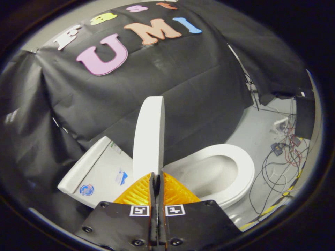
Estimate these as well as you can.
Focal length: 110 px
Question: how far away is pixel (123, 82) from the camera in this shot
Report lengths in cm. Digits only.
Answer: 56.9

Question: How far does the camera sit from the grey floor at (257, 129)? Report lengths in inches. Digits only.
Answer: 33.7

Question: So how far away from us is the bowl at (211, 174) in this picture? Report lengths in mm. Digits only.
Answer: 418

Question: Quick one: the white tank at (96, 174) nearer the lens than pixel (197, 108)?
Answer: Yes

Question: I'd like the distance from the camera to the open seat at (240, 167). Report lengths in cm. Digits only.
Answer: 28.7

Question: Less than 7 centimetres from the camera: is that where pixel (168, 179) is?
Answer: No

